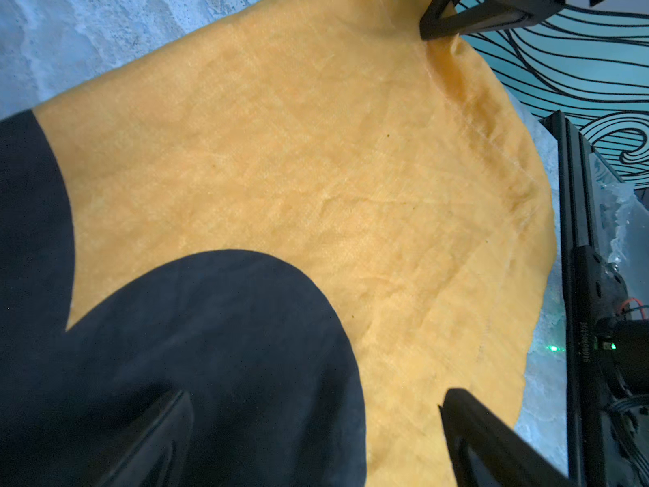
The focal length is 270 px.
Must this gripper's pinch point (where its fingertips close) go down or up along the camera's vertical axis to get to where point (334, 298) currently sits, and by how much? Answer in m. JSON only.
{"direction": "up", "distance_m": 0.024}

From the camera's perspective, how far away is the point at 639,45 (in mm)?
321

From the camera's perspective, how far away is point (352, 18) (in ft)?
0.674

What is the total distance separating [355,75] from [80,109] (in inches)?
6.26

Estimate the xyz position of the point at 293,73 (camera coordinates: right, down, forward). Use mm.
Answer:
(-20, -98, 169)

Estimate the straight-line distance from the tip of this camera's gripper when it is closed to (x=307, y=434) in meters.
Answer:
0.031

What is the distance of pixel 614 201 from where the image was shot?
35.6 cm

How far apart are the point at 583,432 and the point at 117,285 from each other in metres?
0.303

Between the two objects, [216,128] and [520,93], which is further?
[520,93]

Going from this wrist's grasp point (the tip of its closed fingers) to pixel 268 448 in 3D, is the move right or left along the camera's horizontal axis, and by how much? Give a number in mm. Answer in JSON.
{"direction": "left", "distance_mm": 20}

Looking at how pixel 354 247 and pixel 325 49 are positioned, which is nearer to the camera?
pixel 354 247

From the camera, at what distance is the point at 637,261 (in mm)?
338

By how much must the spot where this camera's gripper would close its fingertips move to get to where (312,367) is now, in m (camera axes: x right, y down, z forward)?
(-0.003, 0.001, 0.028)

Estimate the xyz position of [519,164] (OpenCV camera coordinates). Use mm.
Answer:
(181, -68, 259)

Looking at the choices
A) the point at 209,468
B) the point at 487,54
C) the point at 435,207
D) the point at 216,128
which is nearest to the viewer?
the point at 209,468

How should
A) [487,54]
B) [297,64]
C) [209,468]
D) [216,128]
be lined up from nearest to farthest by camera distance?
[209,468] → [216,128] → [297,64] → [487,54]

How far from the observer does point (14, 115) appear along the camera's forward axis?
0.338ft

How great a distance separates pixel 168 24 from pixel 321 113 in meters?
0.095

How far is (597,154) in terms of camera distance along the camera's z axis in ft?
1.328

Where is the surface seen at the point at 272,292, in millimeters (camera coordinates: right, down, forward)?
(-24, 22, 125)

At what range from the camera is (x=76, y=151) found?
10.8 centimetres

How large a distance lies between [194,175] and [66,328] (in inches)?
2.84

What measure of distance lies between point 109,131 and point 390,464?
190 millimetres

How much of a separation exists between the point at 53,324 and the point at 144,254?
0.114 ft

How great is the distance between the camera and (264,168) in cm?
14.3

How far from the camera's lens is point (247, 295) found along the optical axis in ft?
0.393

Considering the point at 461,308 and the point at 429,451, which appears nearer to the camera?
the point at 429,451
